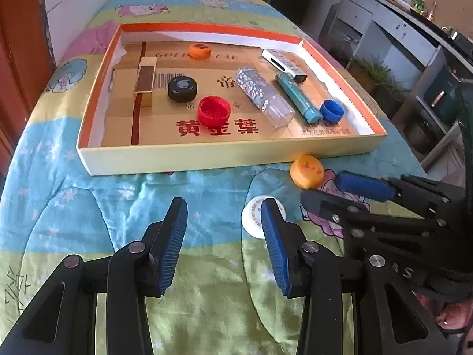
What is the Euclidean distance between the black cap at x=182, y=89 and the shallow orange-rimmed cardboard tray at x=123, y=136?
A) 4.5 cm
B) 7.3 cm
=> B
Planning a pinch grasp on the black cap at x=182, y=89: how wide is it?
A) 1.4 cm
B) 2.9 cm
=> B
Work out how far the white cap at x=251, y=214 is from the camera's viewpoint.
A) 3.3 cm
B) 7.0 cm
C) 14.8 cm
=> C
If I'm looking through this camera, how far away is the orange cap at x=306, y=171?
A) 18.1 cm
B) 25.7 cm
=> A
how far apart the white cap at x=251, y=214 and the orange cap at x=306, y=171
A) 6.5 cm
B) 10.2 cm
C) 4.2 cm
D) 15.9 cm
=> A
